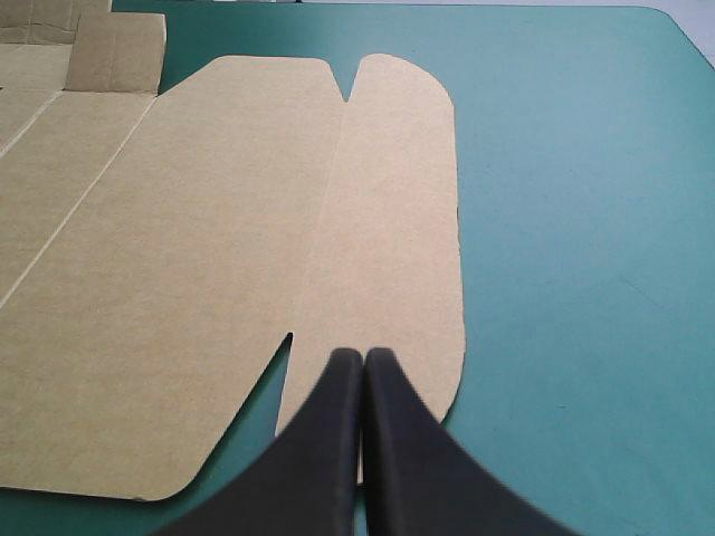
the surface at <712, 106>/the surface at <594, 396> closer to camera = the surface at <594, 396>
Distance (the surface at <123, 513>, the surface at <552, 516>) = 19 cm
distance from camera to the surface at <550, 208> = 41 cm
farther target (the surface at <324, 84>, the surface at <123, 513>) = the surface at <324, 84>
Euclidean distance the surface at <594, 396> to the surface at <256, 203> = 26 cm
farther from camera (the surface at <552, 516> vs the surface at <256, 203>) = the surface at <256, 203>
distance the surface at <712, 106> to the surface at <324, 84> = 36 cm
